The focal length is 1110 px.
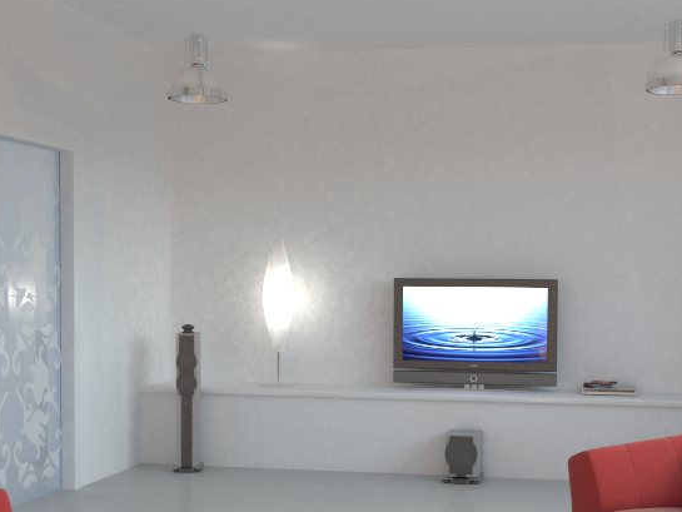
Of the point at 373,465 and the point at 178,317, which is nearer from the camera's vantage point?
the point at 373,465

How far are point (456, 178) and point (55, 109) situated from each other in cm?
326

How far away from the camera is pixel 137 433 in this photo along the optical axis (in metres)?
9.30

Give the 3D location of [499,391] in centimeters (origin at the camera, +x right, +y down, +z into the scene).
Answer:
(129, 110, 893)

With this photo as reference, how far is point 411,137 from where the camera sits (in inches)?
373

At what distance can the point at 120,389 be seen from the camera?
9010 mm

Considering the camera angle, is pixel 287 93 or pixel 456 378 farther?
pixel 287 93

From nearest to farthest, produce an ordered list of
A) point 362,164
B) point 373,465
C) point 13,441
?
point 13,441, point 373,465, point 362,164

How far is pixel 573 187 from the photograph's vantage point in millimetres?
9109

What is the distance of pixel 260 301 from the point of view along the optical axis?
9.78 metres

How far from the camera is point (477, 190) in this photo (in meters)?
9.31

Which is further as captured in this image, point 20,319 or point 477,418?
point 477,418

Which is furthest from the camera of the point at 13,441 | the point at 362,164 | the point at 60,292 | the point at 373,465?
the point at 362,164

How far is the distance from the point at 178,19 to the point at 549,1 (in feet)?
9.20

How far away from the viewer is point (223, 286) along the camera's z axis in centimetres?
987

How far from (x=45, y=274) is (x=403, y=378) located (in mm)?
2966

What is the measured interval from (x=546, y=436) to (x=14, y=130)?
4.45 metres

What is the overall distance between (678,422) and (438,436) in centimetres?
188

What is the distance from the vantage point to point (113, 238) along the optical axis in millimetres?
8918

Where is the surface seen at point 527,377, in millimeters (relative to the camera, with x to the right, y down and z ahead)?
(1521, 990, 8935)

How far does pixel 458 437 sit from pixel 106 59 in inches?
156

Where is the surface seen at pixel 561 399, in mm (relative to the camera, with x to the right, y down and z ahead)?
(1707, 1115, 8461)

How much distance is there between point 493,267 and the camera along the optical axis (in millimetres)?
9270
